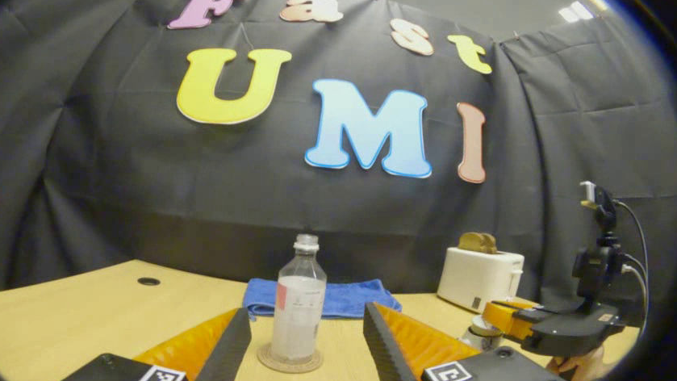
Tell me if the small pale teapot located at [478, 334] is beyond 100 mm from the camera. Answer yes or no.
Yes.
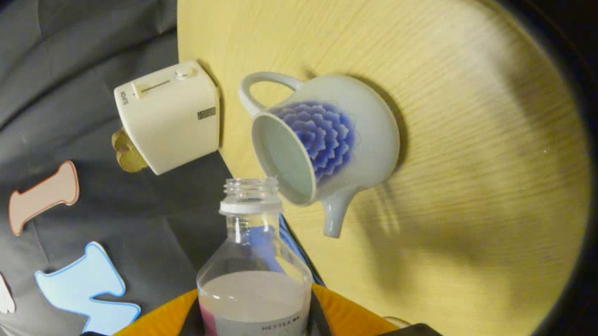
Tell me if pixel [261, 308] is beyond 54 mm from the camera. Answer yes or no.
Yes.
